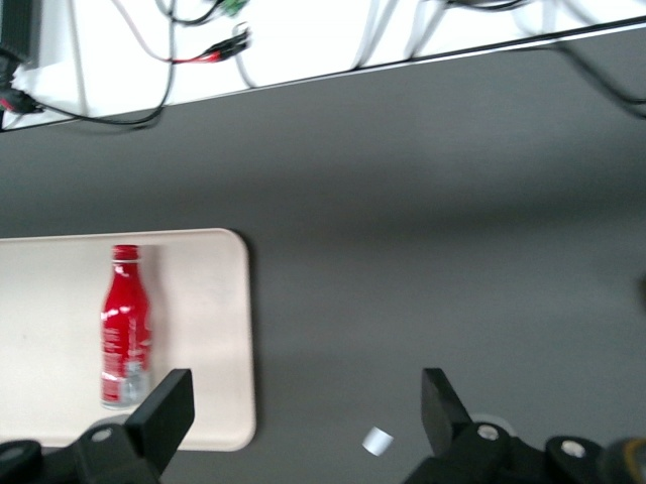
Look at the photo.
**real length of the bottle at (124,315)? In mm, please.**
190

